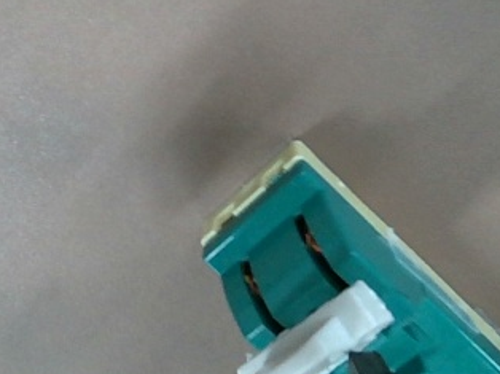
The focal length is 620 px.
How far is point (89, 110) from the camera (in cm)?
20.5
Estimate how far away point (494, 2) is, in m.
0.18
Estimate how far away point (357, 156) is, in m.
0.20
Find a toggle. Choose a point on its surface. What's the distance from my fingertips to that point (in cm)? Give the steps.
Where the fingertips would meet: pixel (165, 363), depth ~ 16.4 cm
Toggle: pixel (314, 346), depth ~ 15.8 cm
Forward = object depth - fingertip depth = 15.8 - 16.4 = -0.6 cm
Right of the fingertips ~ 3.9 cm
Down from the fingertips ~ -0.6 cm
Straight-line distance = sqrt(forward**2 + right**2 + down**2) = sqrt((-0.6)**2 + 3.9**2 + (-0.6)**2) = 4.0 cm
